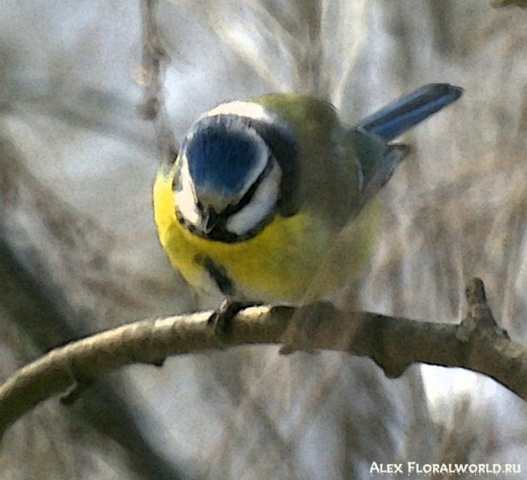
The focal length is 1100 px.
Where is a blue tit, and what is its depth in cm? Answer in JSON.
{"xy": [277, 189], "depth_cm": 29.7}
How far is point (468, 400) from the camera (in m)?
0.268
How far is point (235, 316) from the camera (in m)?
0.285
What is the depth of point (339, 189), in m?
0.302
